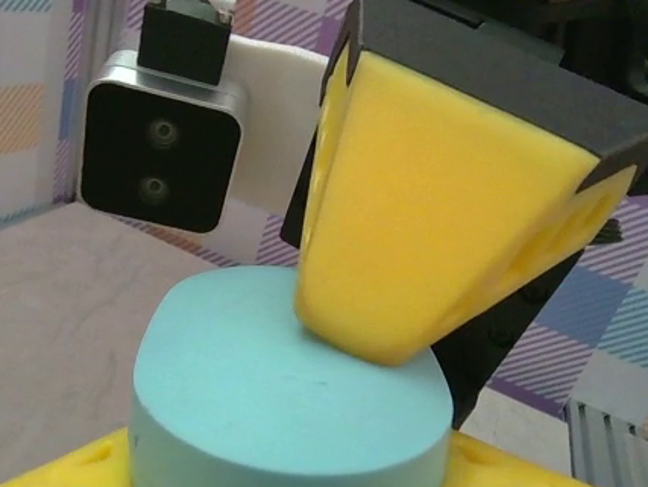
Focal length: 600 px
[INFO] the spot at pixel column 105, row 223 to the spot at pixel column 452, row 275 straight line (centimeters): 80.1
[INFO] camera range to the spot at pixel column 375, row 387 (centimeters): 6.9
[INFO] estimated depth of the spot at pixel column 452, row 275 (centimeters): 7.2
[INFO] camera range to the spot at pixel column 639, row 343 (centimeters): 71.1
